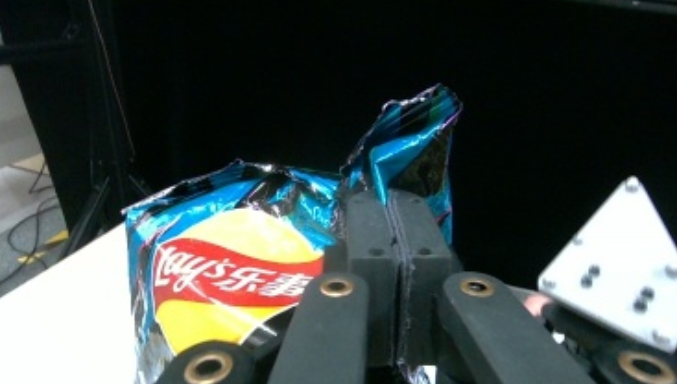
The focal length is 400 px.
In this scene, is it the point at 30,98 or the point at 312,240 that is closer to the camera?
the point at 312,240

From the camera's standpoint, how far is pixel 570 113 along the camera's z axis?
1079mm

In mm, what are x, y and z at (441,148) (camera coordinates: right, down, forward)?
(34, -14, 130)

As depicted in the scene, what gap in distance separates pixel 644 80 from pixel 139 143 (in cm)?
154.0

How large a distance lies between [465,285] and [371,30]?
3.814 feet

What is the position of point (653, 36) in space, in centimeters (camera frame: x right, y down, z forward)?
(76.2, -37.7, 95.2)

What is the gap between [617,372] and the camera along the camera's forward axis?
0.053 metres

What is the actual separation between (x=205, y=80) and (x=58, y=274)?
1.032 m

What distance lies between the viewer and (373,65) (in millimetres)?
1171

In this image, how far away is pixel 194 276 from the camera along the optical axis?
0.396 ft

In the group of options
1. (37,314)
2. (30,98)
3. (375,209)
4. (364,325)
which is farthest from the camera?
(30,98)

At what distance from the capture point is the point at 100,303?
1.369ft

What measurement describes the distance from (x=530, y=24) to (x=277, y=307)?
1.143m

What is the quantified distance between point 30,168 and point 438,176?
2.123 m

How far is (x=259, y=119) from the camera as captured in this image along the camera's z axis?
4.452 ft

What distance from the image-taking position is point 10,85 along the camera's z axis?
152.6 centimetres

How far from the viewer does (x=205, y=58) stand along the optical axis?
133.3cm

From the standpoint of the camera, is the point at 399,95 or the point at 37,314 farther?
the point at 399,95

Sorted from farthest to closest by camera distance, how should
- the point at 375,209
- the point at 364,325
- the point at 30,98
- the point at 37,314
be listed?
1. the point at 30,98
2. the point at 37,314
3. the point at 375,209
4. the point at 364,325

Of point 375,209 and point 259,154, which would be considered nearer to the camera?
point 375,209

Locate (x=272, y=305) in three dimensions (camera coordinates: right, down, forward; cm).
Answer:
(-1.7, 2.9, 10.4)

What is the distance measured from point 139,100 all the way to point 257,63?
44.1 cm

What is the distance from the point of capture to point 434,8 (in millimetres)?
1065
